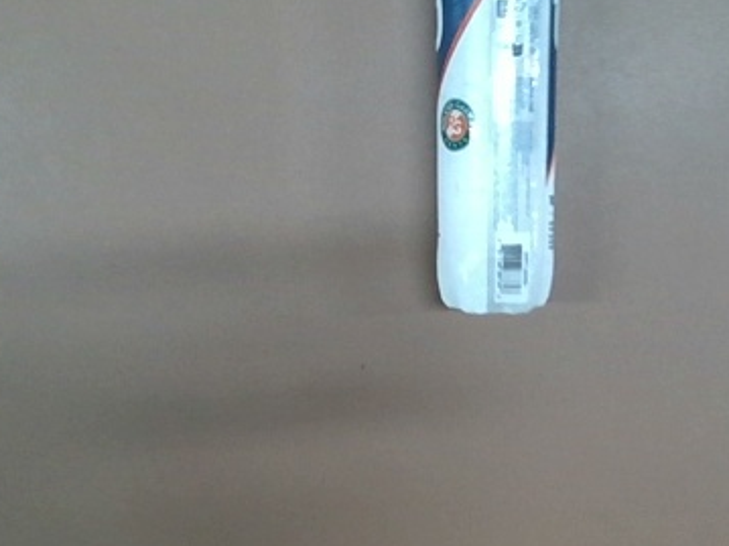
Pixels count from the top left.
> In this picture, how far from the camera is the point at x=329, y=179, in meters?
0.553
> When you look at this picture and think about how far things are from the camera, which would you say is nearer, the point at x=608, y=437 or the point at x=528, y=179?
point at x=528, y=179
> please estimate depth for the point at x=65, y=94
(Unit: meters)
0.566
> How far does the point at x=658, y=1 lie from the point of view of this shot, in meters?
0.505
